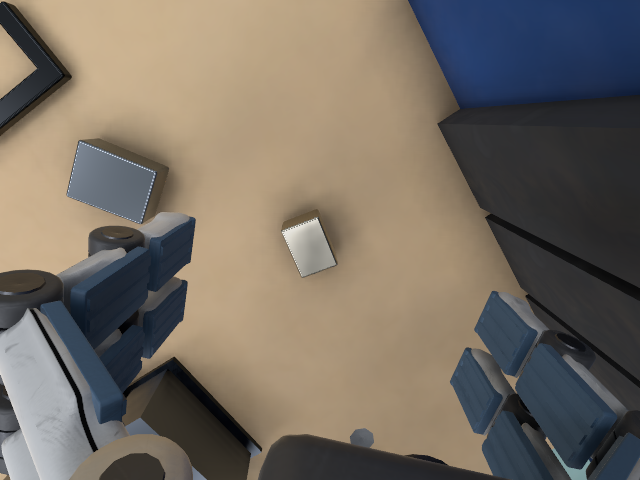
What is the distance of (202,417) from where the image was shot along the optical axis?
1.101 ft

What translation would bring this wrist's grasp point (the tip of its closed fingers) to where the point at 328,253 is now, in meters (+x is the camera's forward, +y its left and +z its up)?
(0.130, -0.002, 0.016)

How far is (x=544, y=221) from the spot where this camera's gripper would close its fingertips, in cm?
14.0

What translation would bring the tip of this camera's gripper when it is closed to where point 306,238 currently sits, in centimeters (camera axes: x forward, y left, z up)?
(12.6, 1.5, 2.8)

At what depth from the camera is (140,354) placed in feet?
0.380

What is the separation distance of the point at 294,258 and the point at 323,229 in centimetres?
3.3

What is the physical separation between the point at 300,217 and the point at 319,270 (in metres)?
0.045

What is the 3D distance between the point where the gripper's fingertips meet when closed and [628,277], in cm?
13.4

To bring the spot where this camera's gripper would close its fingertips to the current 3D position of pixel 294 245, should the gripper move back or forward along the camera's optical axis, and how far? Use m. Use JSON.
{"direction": "forward", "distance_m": 0.127}

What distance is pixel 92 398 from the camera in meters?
0.057

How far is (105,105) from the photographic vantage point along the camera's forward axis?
261mm

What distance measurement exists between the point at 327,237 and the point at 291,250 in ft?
0.098

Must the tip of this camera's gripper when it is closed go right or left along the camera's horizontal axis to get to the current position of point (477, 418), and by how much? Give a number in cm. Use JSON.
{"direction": "right", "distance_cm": 5.4}

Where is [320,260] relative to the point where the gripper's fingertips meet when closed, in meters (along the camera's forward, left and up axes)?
(0.132, 0.004, 0.011)

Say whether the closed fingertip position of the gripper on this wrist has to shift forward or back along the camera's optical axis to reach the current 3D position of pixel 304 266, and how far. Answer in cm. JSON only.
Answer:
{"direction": "forward", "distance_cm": 13.3}

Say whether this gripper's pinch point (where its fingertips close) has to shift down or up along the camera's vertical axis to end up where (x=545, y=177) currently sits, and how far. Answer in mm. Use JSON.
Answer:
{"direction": "up", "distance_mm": 58}

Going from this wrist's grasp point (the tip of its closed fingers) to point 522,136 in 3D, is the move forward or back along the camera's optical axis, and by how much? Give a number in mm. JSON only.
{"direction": "forward", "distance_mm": 24}

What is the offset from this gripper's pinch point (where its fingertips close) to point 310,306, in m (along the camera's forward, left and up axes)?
(0.174, 0.014, -0.033)

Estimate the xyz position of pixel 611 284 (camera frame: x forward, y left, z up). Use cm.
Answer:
(17.6, -14.5, -2.2)

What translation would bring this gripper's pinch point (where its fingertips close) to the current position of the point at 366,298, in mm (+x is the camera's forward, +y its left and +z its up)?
(173, -37, -26)
